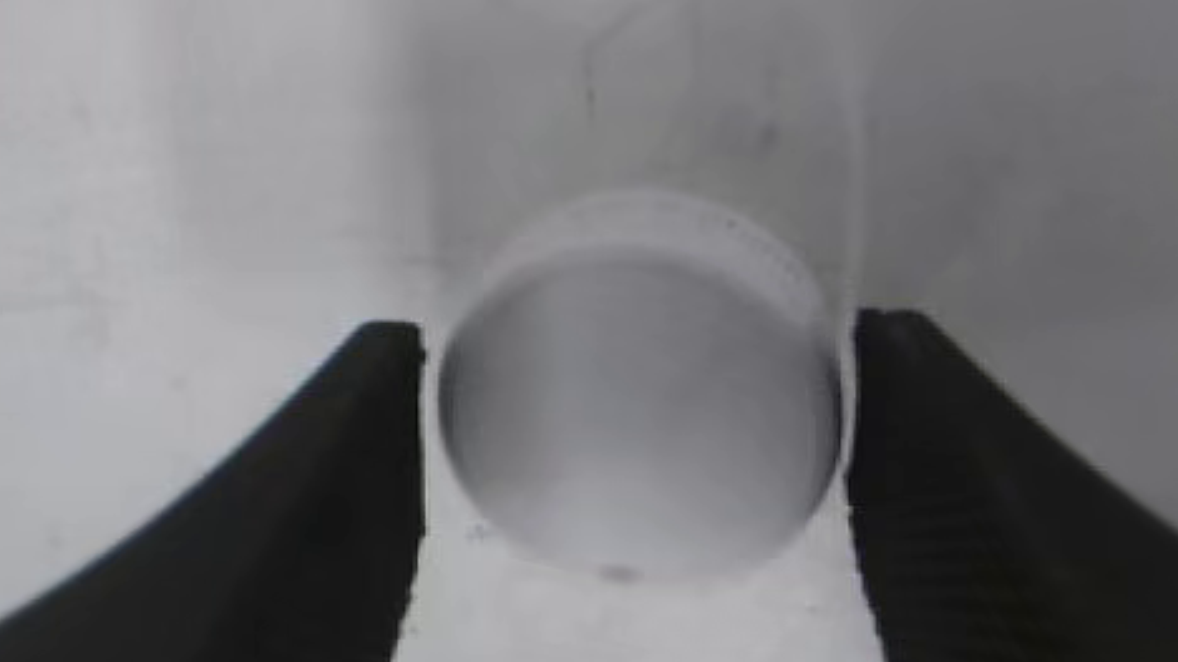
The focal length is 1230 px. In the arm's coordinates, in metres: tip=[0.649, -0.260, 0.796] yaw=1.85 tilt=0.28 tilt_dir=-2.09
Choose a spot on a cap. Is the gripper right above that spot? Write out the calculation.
Cap: pixel (640, 403)
Where the gripper would land: (638, 409)
Offset right in the image ≈ 0.002 m
Offset up in the image ≈ 0.004 m
Image right, in the arm's axes = (cos(yaw), sin(yaw)) = (cos(1.85), sin(1.85)) = (-0.276, 0.961)
Image up, in the arm's axes = (-sin(yaw), cos(yaw)) = (-0.961, -0.276)
Move = offset right * image right + offset up * image up = 0.002 * (-0.276, 0.961) + 0.004 * (-0.961, -0.276) = (-0.004, 0.001) m
New position = tip + move = (0.649, -0.260) + (-0.004, 0.001) = (0.645, -0.259) m
Distance to move = sqrt((-0.004)^2 + 0.001^2) = 0.004 m
Lined up (within 0.02 m)? 0.004 < 0.02, so yes
